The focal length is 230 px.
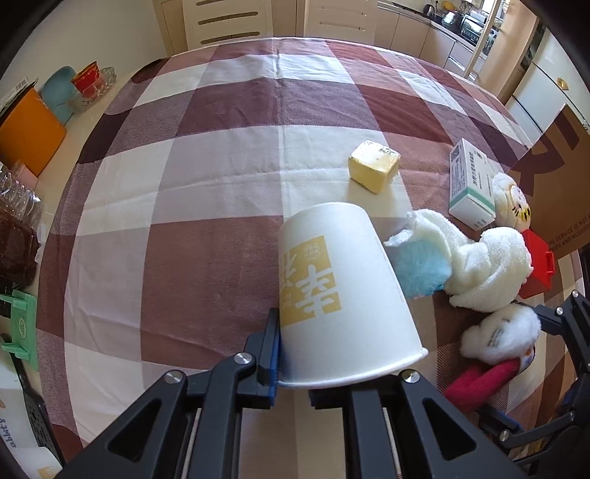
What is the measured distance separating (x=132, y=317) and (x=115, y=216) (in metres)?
0.096

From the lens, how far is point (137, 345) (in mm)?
127

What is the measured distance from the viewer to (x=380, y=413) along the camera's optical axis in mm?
50

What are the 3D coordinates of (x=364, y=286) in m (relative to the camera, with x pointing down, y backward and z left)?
(0.012, -0.083, -0.028)

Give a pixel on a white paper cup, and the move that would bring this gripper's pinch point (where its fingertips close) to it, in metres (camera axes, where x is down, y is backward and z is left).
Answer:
(332, 287), offset (-0.022, 0.045, -0.016)

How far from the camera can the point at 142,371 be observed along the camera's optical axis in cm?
12.0

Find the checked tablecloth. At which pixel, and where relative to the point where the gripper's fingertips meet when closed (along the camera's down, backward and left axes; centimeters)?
(184, 221), offset (-6.0, -2.9, 8.1)

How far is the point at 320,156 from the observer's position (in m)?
0.181

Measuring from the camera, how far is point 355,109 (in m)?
0.208

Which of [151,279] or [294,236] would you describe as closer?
[294,236]

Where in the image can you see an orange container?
(29, 128)

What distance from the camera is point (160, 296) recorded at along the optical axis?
0.140m

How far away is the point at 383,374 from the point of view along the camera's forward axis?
0.063 m

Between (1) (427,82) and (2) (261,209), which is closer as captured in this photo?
(2) (261,209)

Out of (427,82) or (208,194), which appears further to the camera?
(427,82)

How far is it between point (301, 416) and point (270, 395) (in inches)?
2.94

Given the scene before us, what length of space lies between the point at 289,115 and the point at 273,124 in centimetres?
2.3

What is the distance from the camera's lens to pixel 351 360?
6.8 centimetres

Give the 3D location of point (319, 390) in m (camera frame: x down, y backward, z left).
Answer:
(0.048, -0.070, -0.010)
